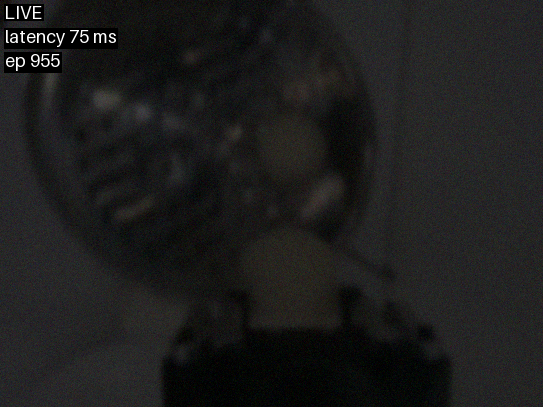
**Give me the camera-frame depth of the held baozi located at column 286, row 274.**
21.9 cm

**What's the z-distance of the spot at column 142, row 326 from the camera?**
45.2 cm

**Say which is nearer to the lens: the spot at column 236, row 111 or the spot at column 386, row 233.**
the spot at column 236, row 111

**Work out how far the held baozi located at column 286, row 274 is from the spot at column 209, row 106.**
22.1 cm

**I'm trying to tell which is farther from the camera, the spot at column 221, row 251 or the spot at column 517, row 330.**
the spot at column 517, row 330

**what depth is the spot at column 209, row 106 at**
37.4 cm

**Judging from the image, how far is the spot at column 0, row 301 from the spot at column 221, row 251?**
26.7 cm

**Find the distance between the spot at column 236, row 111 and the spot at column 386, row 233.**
35.2 cm

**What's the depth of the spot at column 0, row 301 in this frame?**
40.7 cm

